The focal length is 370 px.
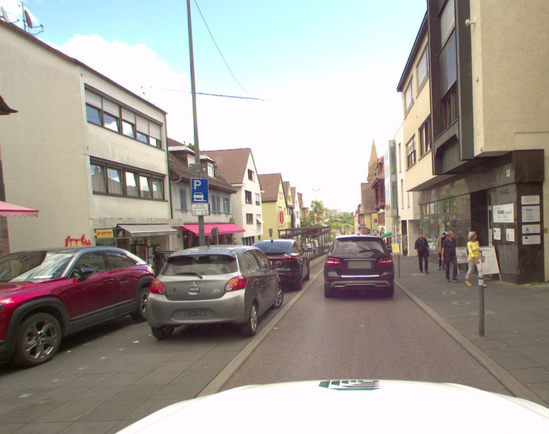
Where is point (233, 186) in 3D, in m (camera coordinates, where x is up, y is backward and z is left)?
(3.29, -43.14, 4.09)

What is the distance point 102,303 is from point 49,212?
1550cm

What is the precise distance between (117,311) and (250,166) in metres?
40.9

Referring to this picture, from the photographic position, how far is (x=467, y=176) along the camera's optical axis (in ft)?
41.4

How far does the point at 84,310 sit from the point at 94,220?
14.7m

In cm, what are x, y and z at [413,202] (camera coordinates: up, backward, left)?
(101, -2500, -999)

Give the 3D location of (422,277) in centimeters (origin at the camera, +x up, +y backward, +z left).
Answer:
(-222, -1282, -555)

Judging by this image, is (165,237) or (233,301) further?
(165,237)

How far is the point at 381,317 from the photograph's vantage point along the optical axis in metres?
6.94

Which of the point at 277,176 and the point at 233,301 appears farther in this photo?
the point at 277,176

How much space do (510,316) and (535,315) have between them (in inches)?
16.3

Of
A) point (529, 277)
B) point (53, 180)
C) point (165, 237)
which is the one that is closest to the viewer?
point (529, 277)

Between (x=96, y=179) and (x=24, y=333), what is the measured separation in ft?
56.8

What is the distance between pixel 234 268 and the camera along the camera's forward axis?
235 inches

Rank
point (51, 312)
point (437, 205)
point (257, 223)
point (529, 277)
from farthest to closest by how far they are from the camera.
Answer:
point (257, 223)
point (437, 205)
point (529, 277)
point (51, 312)

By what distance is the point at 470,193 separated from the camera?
1276 cm

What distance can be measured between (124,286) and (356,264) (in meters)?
5.19

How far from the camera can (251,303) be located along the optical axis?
5.99 m

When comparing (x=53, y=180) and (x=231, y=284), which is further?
(x=53, y=180)

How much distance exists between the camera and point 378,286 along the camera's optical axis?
9.77m

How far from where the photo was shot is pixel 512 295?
7640 mm

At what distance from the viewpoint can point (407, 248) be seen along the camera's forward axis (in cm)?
2986

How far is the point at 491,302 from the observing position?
23.9 feet
